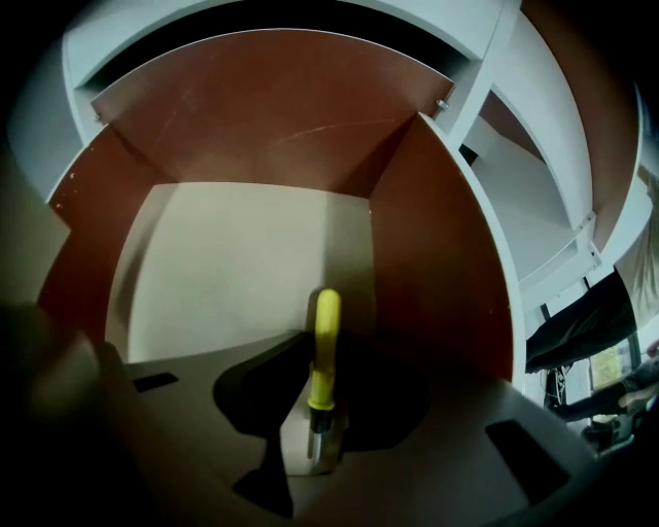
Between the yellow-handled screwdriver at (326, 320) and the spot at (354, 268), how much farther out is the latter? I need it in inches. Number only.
0.9
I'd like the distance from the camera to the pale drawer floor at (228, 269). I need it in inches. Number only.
4.5
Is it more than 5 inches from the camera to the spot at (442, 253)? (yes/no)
No
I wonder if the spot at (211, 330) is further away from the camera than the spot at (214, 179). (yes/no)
No
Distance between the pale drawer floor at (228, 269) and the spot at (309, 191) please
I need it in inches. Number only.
4.1
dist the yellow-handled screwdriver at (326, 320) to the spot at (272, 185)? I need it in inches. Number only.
5.4
